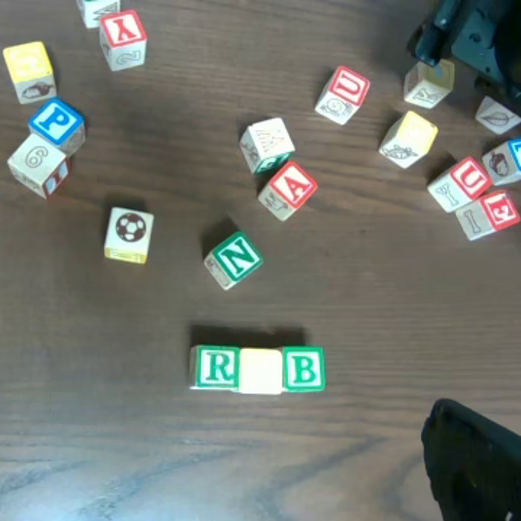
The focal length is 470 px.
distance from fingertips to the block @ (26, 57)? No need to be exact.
34 cm

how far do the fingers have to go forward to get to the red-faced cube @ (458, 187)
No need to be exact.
30 cm

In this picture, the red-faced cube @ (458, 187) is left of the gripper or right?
Right

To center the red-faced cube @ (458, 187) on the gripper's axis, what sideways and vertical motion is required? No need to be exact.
Right 22 cm, down 4 cm

